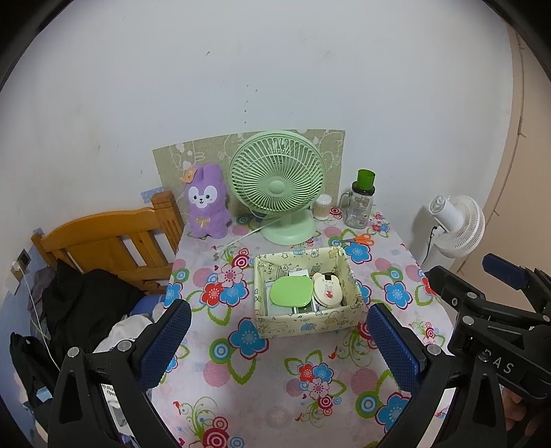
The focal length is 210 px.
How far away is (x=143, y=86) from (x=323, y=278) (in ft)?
2.295

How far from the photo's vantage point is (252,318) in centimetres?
44.0

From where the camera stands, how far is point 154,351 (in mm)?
68

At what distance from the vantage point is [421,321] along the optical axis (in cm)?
39.3

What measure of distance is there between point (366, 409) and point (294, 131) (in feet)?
2.316

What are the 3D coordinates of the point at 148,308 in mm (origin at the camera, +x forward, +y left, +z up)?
(753, 551, -291)

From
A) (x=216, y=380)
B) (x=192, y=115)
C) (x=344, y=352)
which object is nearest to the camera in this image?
(x=216, y=380)

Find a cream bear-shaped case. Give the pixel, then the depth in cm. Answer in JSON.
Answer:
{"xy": [328, 289], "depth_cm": 42.9}

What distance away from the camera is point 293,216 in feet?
2.182

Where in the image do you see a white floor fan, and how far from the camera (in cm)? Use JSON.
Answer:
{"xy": [455, 224], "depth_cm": 63.8}

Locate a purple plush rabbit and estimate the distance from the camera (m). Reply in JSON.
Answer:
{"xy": [207, 207], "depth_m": 0.579}

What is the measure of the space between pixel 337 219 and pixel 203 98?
56.2 centimetres

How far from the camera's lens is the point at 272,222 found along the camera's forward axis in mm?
628

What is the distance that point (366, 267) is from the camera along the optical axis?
0.532 m

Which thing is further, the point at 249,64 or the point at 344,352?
the point at 249,64

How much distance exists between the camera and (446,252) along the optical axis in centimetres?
68.5

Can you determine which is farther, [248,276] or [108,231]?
[108,231]

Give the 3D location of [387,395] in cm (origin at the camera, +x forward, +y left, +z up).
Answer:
(28.5, -21.3, -29.9)

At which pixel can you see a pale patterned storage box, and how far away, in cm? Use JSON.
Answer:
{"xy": [307, 322], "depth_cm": 35.6}

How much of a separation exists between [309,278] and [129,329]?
24.24 inches

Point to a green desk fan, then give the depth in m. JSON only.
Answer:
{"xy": [279, 183], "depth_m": 0.429}

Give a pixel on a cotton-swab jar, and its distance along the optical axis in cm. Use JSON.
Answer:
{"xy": [324, 207], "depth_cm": 65.6}

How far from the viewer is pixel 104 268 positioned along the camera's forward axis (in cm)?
74.7
